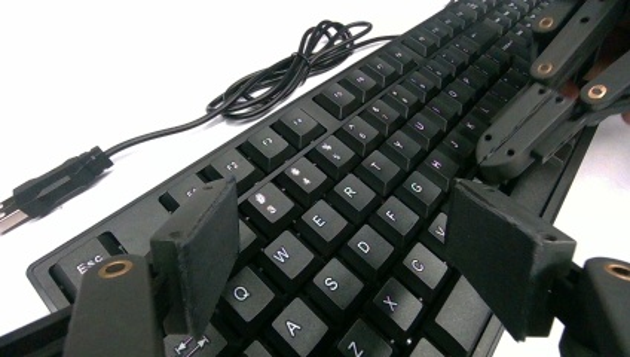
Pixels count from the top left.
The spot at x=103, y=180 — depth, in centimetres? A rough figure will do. Looks like 14 cm.
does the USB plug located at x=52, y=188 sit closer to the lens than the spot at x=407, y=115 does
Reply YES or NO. YES
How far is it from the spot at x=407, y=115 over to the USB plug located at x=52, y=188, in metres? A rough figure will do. About 0.16 m, straight-line.
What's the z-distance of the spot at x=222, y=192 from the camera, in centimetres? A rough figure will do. 8 cm from the camera.
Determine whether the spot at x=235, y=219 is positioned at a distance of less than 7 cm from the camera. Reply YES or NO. NO
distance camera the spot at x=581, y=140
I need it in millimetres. The camera is 182 mm from the spot at x=581, y=140.
